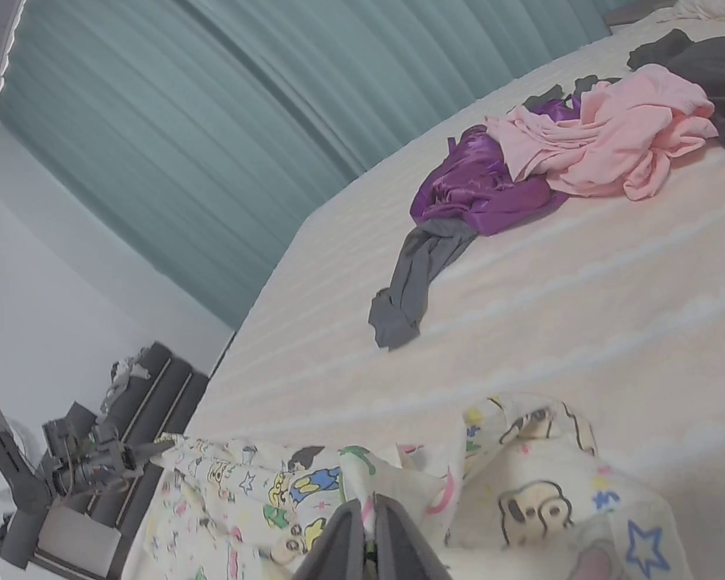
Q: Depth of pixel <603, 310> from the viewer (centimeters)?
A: roughly 18.5 centimeters
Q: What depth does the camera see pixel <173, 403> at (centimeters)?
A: roughly 167.0 centimeters
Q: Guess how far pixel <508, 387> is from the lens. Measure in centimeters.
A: roughly 19.5 centimeters
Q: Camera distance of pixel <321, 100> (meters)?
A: roughly 1.325 meters
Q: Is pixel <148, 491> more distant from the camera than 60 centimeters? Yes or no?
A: yes
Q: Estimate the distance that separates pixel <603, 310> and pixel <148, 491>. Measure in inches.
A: roughly 78.8 inches
